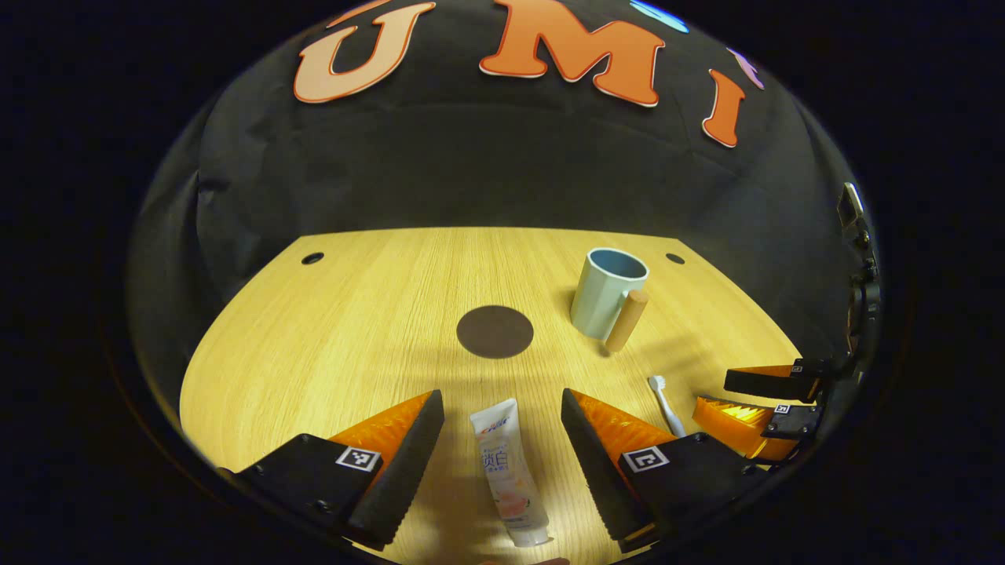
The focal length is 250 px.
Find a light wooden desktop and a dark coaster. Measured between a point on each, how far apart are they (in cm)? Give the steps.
Light wooden desktop: pixel (330, 345), depth ≈ 21.0 cm
Dark coaster: pixel (495, 331), depth ≈ 25.2 cm
Gap across the image ≈ 17.5 cm
Depth gap = 25.2 - 21.0 = 4.2 cm
Distance = √(gap across the image² + depth gap²) = √(17.5² + 4.2²) = 18.0 cm
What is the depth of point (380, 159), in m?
0.338
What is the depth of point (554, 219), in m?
0.468
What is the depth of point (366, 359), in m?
0.204
